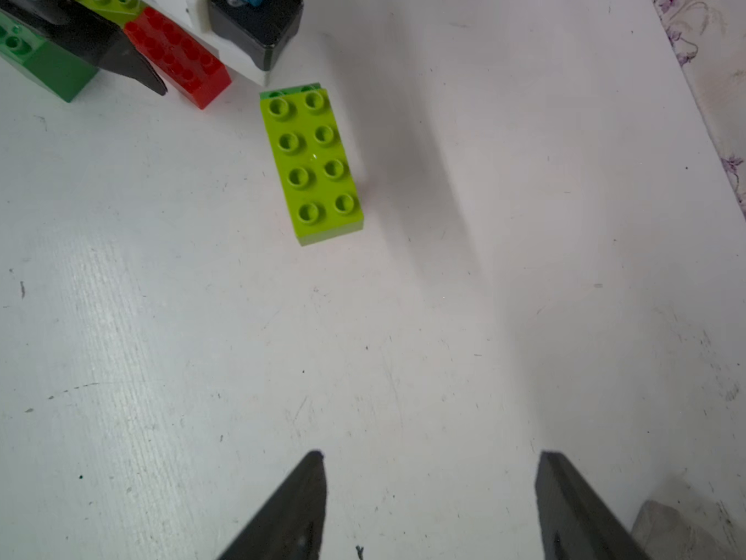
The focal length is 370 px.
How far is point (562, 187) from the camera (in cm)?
33.6
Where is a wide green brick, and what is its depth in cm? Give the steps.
Pixel: (318, 184)
Opposite edges: (291, 88), (332, 237)
Apparent size = √((332 - 291)² + (237 - 88)²) = 155 px
Physical size ≈ 7.0 cm
Distance = focal length · physical size / apparent size = 370 · 7.0 / 155 = 16.7 cm
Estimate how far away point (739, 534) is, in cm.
31.6
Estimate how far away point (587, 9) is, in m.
0.378
